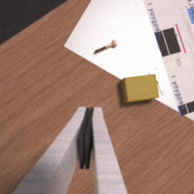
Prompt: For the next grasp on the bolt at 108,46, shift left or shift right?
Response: right

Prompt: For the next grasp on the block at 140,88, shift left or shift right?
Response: right

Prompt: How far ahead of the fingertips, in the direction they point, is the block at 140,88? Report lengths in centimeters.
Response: 15.7 cm

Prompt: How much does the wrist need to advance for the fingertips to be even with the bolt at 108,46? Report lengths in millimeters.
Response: 201 mm

